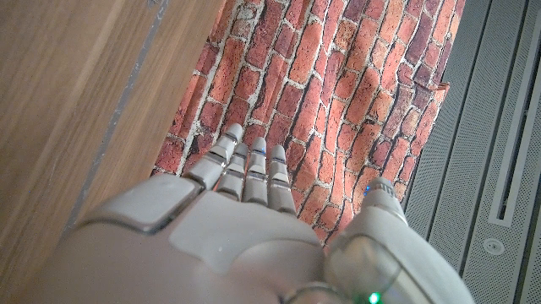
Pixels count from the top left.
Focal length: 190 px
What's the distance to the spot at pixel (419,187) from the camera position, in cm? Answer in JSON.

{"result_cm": 129.5}

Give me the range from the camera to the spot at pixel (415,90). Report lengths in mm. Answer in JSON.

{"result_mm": 654}

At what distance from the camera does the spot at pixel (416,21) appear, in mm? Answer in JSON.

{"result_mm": 677}

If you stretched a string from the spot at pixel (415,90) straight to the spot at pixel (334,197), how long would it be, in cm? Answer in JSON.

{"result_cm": 44.6}

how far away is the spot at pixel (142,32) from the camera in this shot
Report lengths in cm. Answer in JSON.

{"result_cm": 25.1}

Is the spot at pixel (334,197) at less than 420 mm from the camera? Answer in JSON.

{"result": false}

